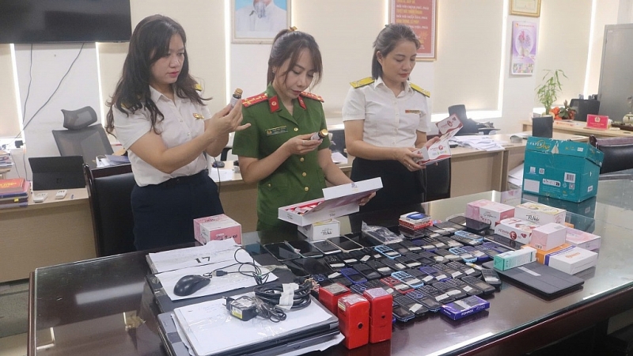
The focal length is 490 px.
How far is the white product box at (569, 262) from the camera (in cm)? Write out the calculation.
Opposite edges: (549, 266), (597, 253)
Real span across the view ≈ 12.8 cm
Apparent span = √((597 − 549)² + (266 − 253)²) = 50 px
Distance = focal length × real span / apparent span = 490 × 12.8 / 50 = 125.4 cm
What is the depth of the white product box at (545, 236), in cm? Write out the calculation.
Opposite edges: (530, 236), (566, 236)
Real span across the view ≈ 9.7 cm
Apparent span = 566 − 530 = 36 px
Distance = focal length × real span / apparent span = 490 × 9.7 / 36 = 132.0 cm
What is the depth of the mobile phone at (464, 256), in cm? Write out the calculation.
Opposite edges: (453, 247), (474, 262)
Real span across the view ≈ 7.0 cm
Apparent span = √((474 − 453)² + (262 − 247)²) = 26 px
Distance = focal length × real span / apparent span = 490 × 7.0 / 26 = 131.9 cm
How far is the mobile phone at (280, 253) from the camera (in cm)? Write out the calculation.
Opposite edges: (263, 246), (301, 256)
Real span across the view ≈ 11.0 cm
Apparent span = √((301 − 263)² + (256 − 246)²) = 39 px
Distance = focal length × real span / apparent span = 490 × 11.0 / 39 = 138.2 cm
